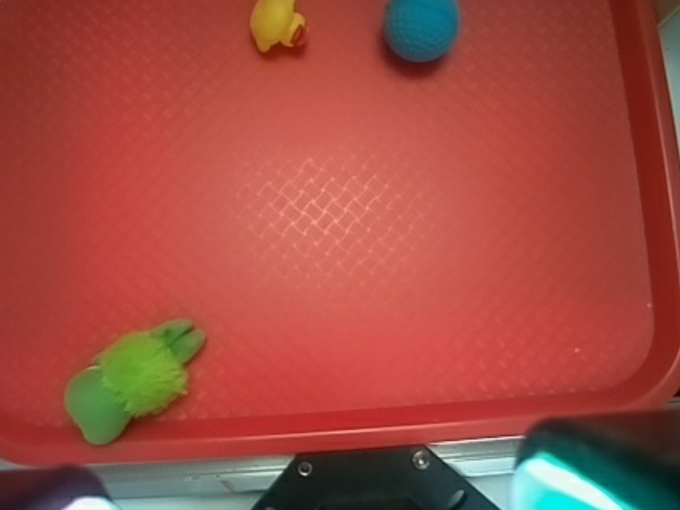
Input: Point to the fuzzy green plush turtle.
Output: (132, 381)
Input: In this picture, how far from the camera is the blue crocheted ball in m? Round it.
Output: The distance from the camera to the blue crocheted ball is 0.28 meters.
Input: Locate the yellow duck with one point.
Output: (276, 19)
